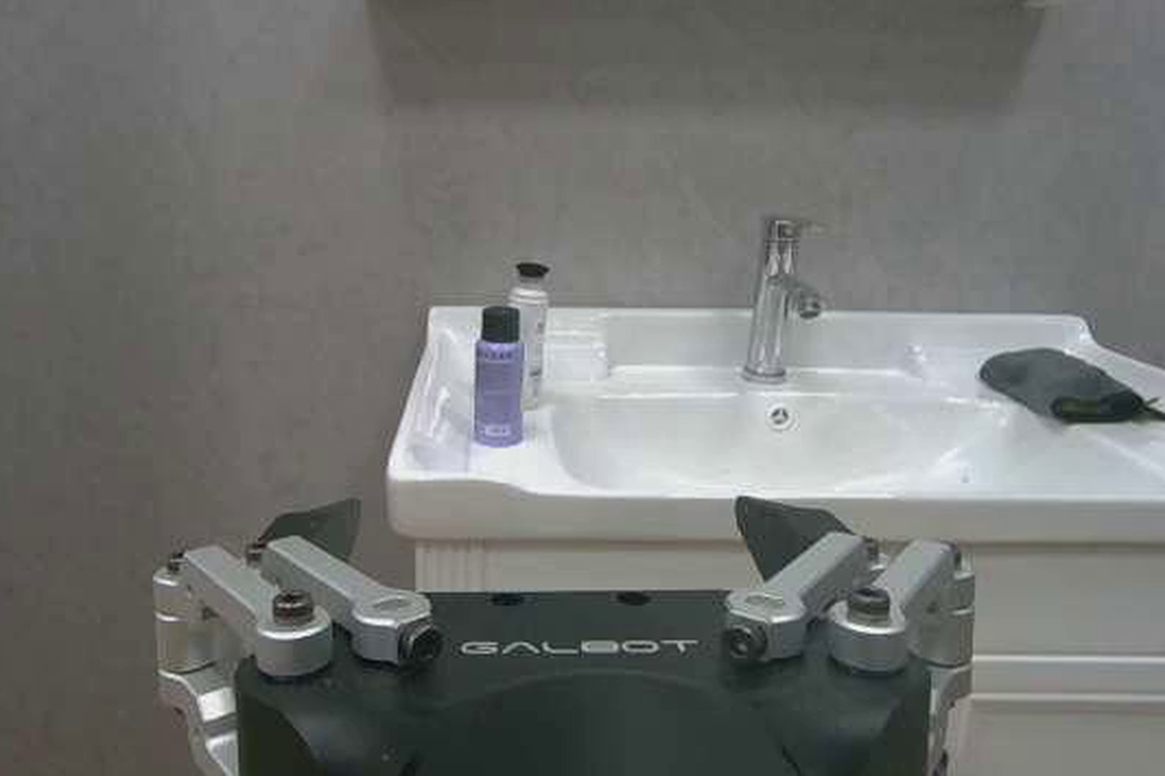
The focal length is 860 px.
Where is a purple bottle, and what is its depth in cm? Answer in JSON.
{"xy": [499, 377], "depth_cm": 76.0}
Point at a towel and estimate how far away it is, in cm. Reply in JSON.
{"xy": [1058, 383], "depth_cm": 88.2}
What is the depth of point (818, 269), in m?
1.048
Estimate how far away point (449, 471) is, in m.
0.628
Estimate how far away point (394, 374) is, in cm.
106.7
